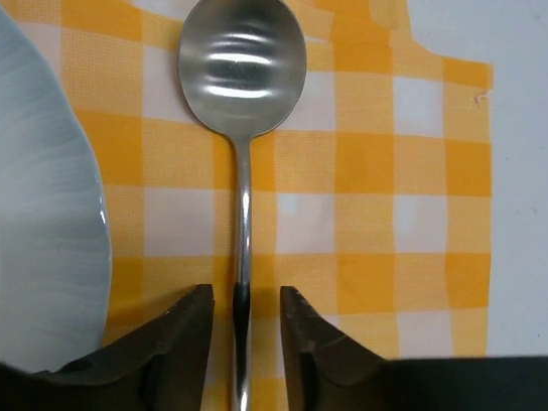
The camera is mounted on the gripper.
After a quarter turn to the right, which edge would the cloth located at (372, 176) be closer to, the bottom or top? Format: JSON
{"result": "bottom"}

Taking max over x of the image's centre point and the plate located at (27, 247), which would be picked, the centre or the object? Format: JSON
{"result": "the centre"}

In which direction, left or right, would the cloth located at (372, 176) travel across the frame if it were brought toward the middle? Format: JSON
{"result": "left"}

Is the pixel column number of the plate located at (27, 247) lower than that of the image's centre column? Format: JSON
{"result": "yes"}

